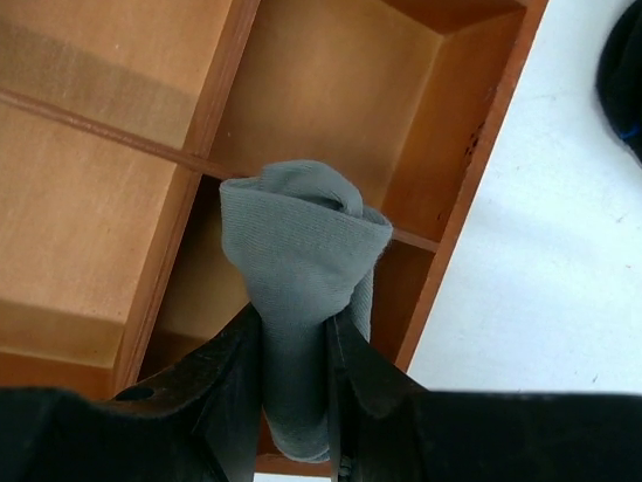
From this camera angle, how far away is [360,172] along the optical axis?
0.184 meters

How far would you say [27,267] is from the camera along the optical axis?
147mm

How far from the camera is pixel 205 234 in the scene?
0.164 m

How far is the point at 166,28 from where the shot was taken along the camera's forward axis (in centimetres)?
14.9

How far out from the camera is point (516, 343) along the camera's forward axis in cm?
24.7

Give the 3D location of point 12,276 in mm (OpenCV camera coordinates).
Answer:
(-100, 12, 146)

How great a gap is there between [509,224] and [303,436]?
15.1 centimetres

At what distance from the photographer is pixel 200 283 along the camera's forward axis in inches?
6.58

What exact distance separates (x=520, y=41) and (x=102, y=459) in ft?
0.523

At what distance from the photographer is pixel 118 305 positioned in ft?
0.522

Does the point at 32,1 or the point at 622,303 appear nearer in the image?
the point at 32,1

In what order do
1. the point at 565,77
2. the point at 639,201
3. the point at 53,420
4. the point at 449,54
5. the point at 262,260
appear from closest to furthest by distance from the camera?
1. the point at 53,420
2. the point at 262,260
3. the point at 449,54
4. the point at 565,77
5. the point at 639,201

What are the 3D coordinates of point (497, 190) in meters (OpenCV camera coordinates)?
(0.084, -0.024, 0.220)

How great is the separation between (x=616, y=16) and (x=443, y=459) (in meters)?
0.265

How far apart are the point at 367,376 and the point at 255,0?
0.313ft

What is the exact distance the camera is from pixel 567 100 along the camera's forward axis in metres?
0.224

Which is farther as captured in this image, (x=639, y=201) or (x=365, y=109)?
(x=639, y=201)

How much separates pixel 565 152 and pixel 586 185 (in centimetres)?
2.5

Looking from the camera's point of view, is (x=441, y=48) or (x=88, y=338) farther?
(x=441, y=48)

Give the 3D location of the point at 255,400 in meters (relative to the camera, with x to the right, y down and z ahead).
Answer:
(-0.017, 0.041, 0.117)

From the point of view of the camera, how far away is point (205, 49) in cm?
15.5

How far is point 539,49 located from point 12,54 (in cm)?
20.9

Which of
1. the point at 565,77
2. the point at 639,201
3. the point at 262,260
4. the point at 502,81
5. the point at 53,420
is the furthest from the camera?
the point at 639,201
